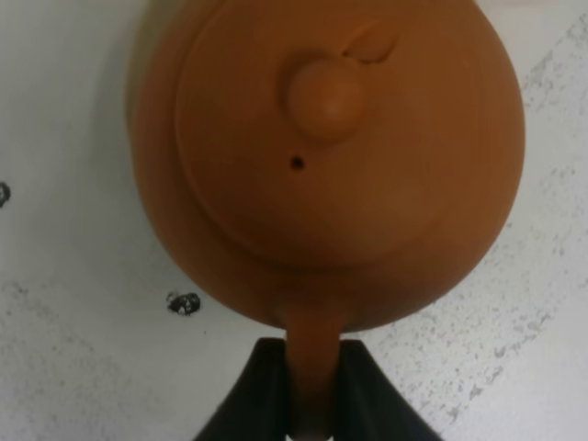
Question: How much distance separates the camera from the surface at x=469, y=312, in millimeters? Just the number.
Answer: 168

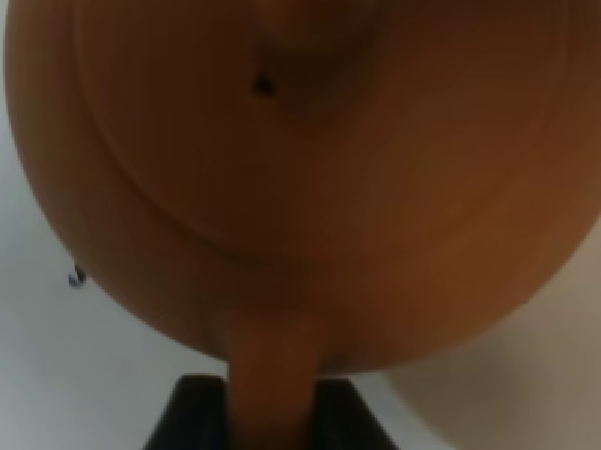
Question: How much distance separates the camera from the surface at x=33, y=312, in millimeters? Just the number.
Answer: 259

